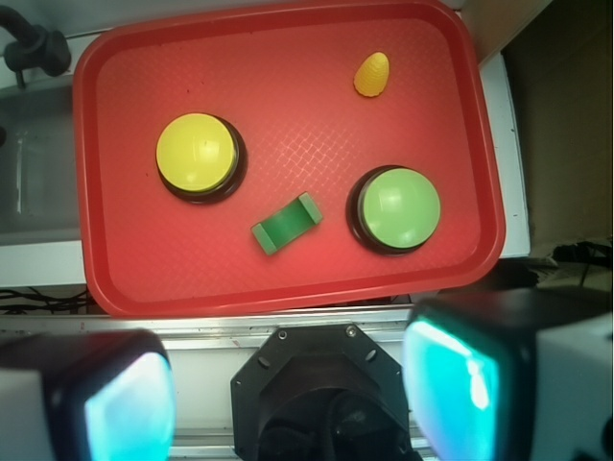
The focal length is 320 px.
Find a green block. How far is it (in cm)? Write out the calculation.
Pixel: (285, 224)
Edge pixels: (259, 243), (316, 205)
Span in the image = √((316 − 259)² + (243 − 205)²) = 69 px
Actual span ≈ 6.1 cm
Depth = focal length × actual span / span in the image = 320 × 6.1 / 69 = 28.3 cm
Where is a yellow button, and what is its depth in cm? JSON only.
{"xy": [197, 154], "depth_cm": 27.9}
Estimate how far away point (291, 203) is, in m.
0.30
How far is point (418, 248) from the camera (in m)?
0.31
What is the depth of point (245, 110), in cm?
31.6
